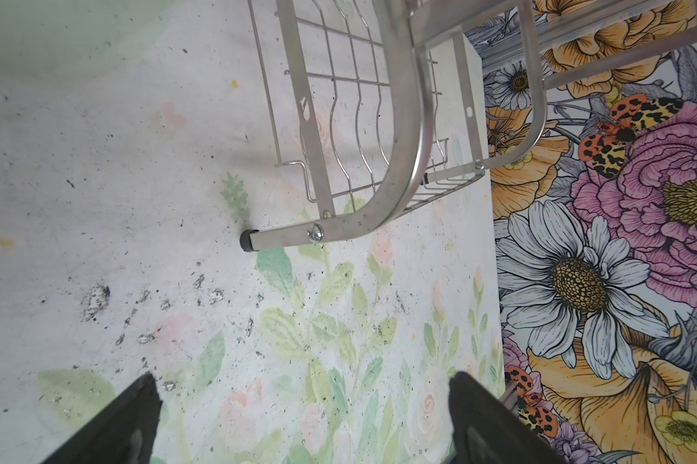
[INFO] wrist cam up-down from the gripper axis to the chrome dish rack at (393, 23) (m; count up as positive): +0.099
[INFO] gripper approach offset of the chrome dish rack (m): 0.069
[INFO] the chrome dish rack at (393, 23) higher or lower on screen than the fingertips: higher
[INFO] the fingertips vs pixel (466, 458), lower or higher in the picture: higher
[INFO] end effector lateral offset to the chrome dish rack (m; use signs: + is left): -0.032
